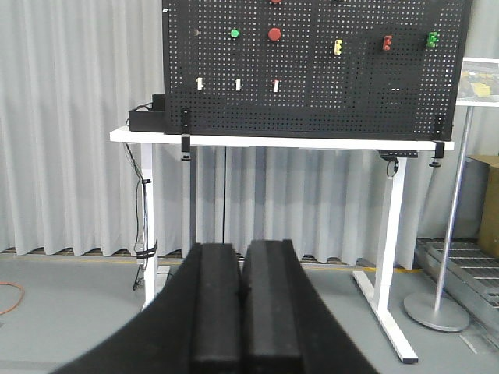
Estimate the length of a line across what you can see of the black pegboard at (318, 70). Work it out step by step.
Real size ≈ 96.5 cm
Edges: (165, 70), (459, 70)
Apparent size = 459 − 165 = 294 px
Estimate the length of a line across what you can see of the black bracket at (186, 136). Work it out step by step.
Real size ≈ 17.6 cm
Edges: (186, 108), (186, 160)
Apparent size = 160 − 108 = 52 px
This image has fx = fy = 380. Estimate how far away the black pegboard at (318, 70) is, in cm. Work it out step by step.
Distance from the camera = focal length × real size ÷ apparent size = 380 × 96.5 ÷ 294 = 124.7 cm
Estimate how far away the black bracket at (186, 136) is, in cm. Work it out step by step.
Distance from the camera = focal length × real size ÷ apparent size = 380 × 17.6 ÷ 52 = 128.6 cm
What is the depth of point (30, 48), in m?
1.919
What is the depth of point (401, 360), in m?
1.477
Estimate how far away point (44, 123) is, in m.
2.043
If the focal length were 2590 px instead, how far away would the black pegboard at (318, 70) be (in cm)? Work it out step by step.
Distance from the camera = focal length × real size ÷ apparent size = 2590 × 96.5 ÷ 294 = 850.1 cm
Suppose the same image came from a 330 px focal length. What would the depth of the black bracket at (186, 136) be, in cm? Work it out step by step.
Distance from the camera = focal length × real size ÷ apparent size = 330 × 17.6 ÷ 52 = 111.7 cm
